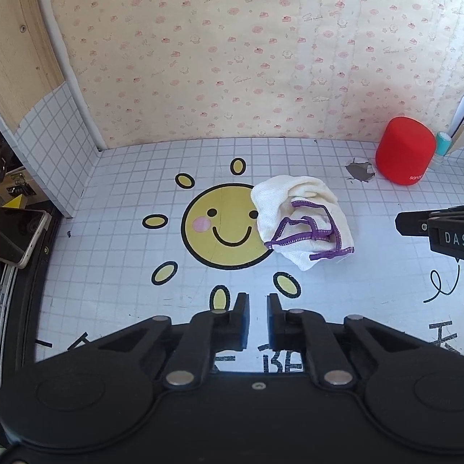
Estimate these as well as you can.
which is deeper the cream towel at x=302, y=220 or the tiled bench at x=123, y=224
That's the tiled bench.

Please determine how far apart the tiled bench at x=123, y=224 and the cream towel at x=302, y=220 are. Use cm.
~22 centimeters

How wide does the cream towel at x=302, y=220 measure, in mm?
The cream towel at x=302, y=220: about 91 millimeters.

